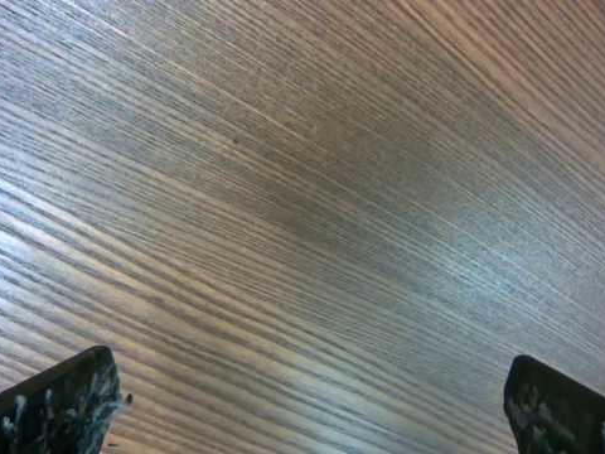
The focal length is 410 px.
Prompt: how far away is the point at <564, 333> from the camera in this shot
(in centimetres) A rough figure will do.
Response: The camera is 21 centimetres from the point at <564, 333>.

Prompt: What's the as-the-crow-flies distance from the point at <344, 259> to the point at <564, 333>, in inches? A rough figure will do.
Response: It's about 5 inches.

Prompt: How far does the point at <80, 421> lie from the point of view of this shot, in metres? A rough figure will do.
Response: Its depth is about 0.08 metres.

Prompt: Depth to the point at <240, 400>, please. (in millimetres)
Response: I'd say 185 millimetres.

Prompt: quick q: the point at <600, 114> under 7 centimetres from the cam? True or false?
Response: False

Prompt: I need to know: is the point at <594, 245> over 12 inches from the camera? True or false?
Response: False

